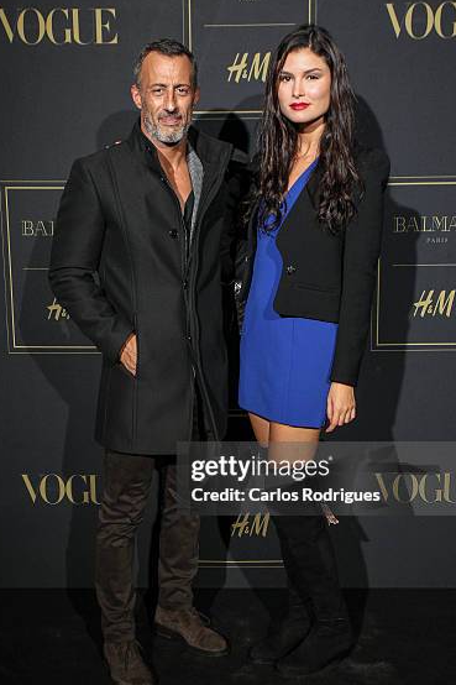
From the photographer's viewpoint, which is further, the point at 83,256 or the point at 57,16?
the point at 57,16

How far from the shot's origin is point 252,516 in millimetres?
3150

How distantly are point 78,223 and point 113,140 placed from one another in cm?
66

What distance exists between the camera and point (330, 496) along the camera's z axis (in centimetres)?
315

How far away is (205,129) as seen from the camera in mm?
2889

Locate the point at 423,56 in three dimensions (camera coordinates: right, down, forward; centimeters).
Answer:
(68, -99, 283)

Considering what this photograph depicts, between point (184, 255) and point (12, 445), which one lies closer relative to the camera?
point (184, 255)

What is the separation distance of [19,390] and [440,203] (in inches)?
66.6

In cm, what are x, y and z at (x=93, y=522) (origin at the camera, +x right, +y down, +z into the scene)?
(-52, 70, 316)

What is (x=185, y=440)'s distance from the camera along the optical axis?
2480 mm

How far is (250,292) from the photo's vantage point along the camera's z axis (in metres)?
2.48

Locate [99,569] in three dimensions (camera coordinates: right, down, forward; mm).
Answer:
(-401, 708, 2534)

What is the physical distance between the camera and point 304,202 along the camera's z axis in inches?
92.4

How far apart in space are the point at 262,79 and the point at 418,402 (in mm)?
1300

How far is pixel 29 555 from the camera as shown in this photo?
3178mm

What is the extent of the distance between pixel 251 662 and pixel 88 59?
2121mm

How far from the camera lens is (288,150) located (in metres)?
2.40

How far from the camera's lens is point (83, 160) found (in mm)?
2368

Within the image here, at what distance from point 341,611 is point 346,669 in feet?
0.61

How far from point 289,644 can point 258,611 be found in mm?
337
